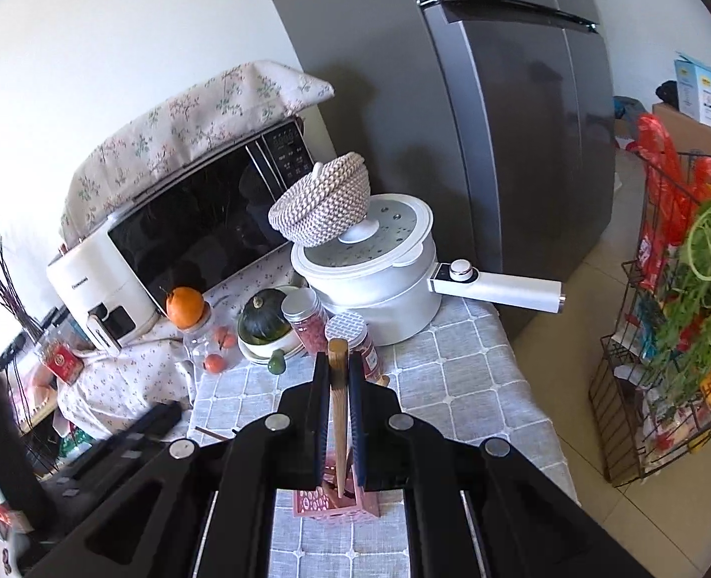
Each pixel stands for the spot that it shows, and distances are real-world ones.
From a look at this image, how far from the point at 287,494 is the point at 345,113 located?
2.777 feet

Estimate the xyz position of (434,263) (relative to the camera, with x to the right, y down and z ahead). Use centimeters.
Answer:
(12.5, -4.1, 47.9)

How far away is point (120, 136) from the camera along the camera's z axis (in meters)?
0.39

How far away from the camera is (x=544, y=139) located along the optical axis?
48.1 cm

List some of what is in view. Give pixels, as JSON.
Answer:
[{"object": "wooden handle", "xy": [339, 396]}]

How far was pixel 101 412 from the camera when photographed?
575 mm

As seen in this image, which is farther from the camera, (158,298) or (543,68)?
(158,298)

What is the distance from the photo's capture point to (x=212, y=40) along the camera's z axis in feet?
1.98

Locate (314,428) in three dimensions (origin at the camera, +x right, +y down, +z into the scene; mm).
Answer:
(-11, 38, 78)

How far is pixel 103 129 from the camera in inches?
23.05

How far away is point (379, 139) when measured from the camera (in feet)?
2.23

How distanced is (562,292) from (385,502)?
0.37 metres

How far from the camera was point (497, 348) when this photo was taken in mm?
448

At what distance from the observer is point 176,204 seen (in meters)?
0.51

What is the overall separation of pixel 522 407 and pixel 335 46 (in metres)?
0.80

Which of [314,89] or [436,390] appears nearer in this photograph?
[436,390]

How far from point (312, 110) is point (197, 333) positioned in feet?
2.38

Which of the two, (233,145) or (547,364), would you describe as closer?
(233,145)
